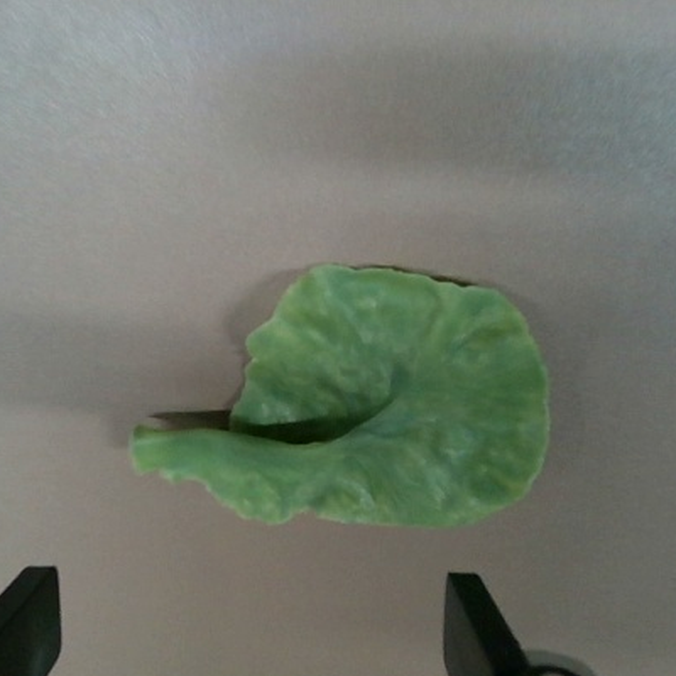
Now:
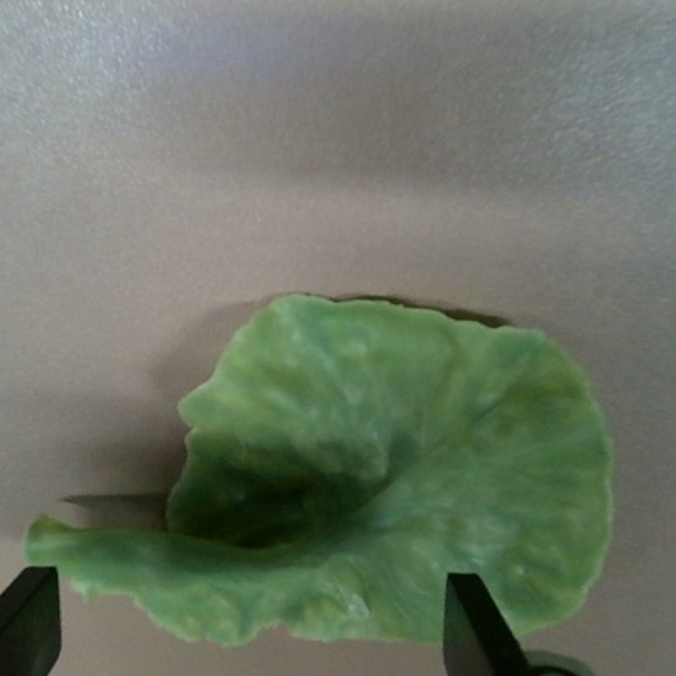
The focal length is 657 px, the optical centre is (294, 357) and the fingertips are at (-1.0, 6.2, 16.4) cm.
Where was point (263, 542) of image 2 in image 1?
[299, 444]
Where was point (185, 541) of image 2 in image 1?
[245, 439]
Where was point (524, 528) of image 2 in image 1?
[487, 438]
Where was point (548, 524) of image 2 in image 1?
[504, 435]
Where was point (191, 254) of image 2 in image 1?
[256, 234]
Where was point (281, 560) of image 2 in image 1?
[313, 456]
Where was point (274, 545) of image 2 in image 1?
[309, 442]
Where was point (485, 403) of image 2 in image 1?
[459, 341]
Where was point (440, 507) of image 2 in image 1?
[427, 422]
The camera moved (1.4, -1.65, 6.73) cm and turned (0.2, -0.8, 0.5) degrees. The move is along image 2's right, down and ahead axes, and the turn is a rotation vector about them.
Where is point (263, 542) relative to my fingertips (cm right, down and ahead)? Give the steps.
In image 1: (299, 444)
Lens distortion: small
With the camera's turn undone = (299, 444) rotated by (-0.2, 0.8, -0.5) degrees = (309, 446)
Disparity in y = 446 − 542 = -96 px
Pixels from centre = 446 − 357 = 89 px
Depth = (focal length × move down − pixels from centre × move ahead) ÷ disparity = (657 × (-1.65) − 89 × 6.73) ÷ (-96) = (-1084.05 − 598.97) ÷ (-96) = -1683.02 ÷ (-96) = 17.5 cm
Right of the camera = (x − centre x) × depth ÷ focal length = (263 − 294) × 17.5 ÷ 657 = -0.8 cm
Down from the camera = (y − centre y) × depth ÷ focal length = (542 − 357) × 17.5 ÷ 657 = 4.9 cm
Offset = (right, down, depth) − fingertips = (-0.8, 4.9, 17.5) − (-1.0, 6.2, 16.4) = (0.2, -1.3, 1.1) cm
If I closed now, would that point be between the fingertips? maybe
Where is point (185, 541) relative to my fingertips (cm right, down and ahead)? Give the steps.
In image 1: (245, 439)
Lens distortion: small
With the camera's turn undone = (245, 439) rotated by (-0.2, 0.8, -0.5) degrees = (255, 442)
Disparity in y = 442 − 541 = -99 px
Pixels from centre = 442 − 357 = 85 px
Depth = (focal length × move down − pixels from centre × move ahead) ÷ disparity = (657 × (-1.65) − 85 × 6.73) ÷ (-99) = (-1084.05 − 572.05) ÷ (-99) = -1656.1 ÷ (-99) = 16.7 cm
Right of the camera = (x − centre x) × depth ÷ focal length = (185 − 294) × 16.7 ÷ 657 = -2.8 cm
Down from the camera = (y − centre y) × depth ÷ focal length = (541 − 357) × 16.7 ÷ 657 = 4.7 cm
Offset = (right, down, depth) − fingertips = (-2.8, 4.7, 16.7) − (-1.0, 6.2, 16.4) = (-1.8, -1.5, 0.3) cm
If I closed now, would that point be between the fingertips? maybe
